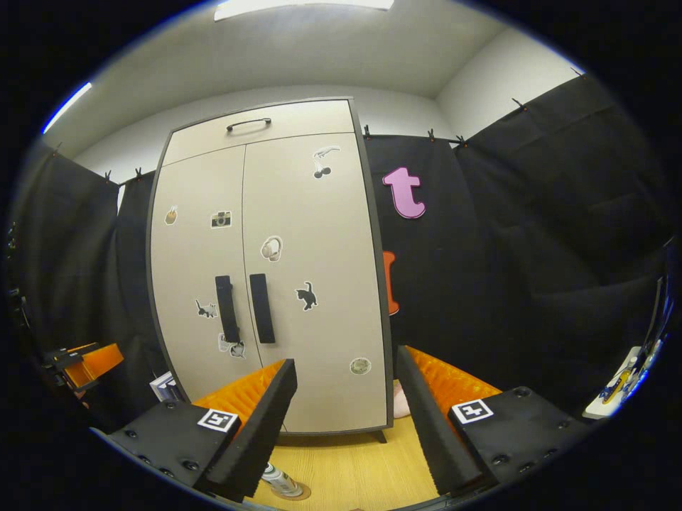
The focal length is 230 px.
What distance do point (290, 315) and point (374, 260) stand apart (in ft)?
0.644

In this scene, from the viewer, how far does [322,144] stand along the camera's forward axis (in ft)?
1.435

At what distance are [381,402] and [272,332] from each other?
31.2 cm

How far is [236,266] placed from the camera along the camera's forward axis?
40.9 cm

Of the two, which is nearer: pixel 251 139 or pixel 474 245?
pixel 251 139

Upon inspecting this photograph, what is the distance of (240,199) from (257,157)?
0.380 ft

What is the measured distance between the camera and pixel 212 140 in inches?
17.21

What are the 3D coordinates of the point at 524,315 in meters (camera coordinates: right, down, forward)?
(0.787, 0.283, 0.705)

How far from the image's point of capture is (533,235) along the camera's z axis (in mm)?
665

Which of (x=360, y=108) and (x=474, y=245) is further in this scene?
(x=360, y=108)

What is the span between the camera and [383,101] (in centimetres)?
140.7

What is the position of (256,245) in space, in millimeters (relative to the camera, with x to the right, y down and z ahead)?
(-160, -23, 412)

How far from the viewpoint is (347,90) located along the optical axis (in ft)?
4.569

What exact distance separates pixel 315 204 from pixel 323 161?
11.0 centimetres

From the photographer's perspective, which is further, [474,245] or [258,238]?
[474,245]

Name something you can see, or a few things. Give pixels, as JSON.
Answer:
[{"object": "coaster", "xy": [298, 491]}, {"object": "wooden counter", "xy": [352, 468]}]

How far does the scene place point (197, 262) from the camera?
0.407m

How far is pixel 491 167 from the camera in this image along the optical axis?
80.0cm
